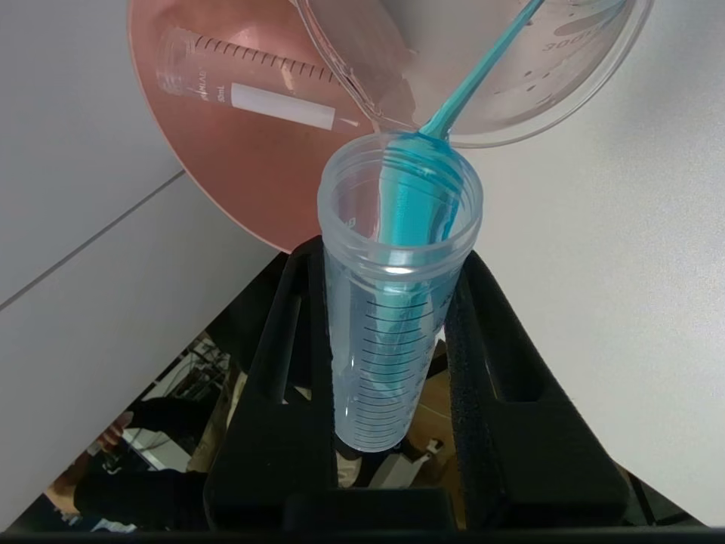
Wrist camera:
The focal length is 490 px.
Q1. Which is nearer to the camera, would you say: the emptied tube at <251, 83> or the point at <567, 104>?
A1. the point at <567, 104>

Q2. The point at <573, 153>: less than 96 mm from camera? Reply YES or NO.
A2. NO

Q3. I'm wondering how far the emptied tube at <251, 83> is from the point at <245, 130>. (Unit: millimetres)
A3. 59 mm

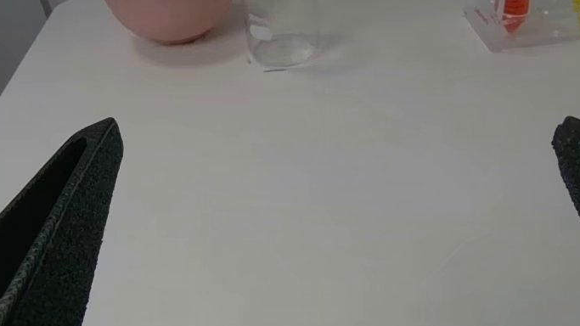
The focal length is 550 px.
Q4. Which is nearer to the camera, would you say: the point at <341, 219> or the point at <64, 19>?
A4. the point at <341, 219>

Q5. The point at <61, 261>: less than 43 mm from camera? Reply YES or NO.
A5. NO

Q6. I'm wondering how far the point at <273, 256> is from the point at <132, 134>. (Unit: millimetres)
A6. 190 mm

